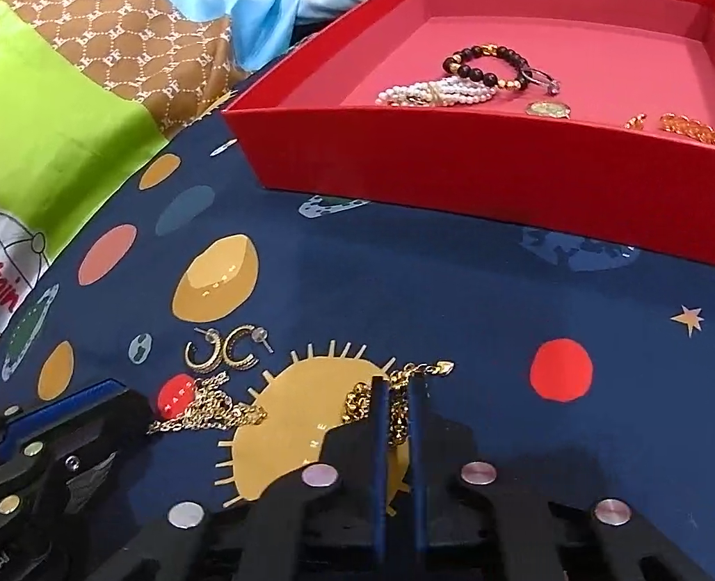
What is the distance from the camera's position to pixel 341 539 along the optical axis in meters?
0.067

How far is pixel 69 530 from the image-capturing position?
0.427 feet

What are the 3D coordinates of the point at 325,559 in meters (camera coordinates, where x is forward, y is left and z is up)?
(0.067, 0.007, -0.048)

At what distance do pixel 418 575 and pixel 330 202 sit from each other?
15.2cm

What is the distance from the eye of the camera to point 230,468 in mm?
132

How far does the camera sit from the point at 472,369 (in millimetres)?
127

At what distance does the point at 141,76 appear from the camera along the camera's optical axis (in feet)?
1.031

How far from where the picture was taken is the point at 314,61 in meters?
0.220

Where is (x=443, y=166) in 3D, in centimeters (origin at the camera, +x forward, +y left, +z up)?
(14.7, -3.0, 4.4)

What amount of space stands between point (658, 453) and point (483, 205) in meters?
0.105

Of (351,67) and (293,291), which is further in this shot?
(351,67)

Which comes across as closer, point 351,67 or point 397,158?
point 397,158

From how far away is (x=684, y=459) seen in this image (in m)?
0.087

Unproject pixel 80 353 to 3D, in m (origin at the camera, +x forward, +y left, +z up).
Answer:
(0.189, 0.145, -0.032)

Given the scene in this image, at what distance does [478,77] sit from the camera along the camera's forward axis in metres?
0.204

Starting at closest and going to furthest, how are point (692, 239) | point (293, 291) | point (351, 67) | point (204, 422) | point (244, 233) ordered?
point (692, 239)
point (204, 422)
point (293, 291)
point (244, 233)
point (351, 67)

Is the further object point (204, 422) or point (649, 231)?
point (204, 422)

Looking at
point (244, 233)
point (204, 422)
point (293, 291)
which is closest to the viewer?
point (204, 422)

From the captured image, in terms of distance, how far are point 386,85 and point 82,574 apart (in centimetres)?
30.1

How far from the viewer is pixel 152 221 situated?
0.238 metres

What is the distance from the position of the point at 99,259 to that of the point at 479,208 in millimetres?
224

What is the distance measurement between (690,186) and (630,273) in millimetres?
38

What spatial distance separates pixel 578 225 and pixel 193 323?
157 millimetres
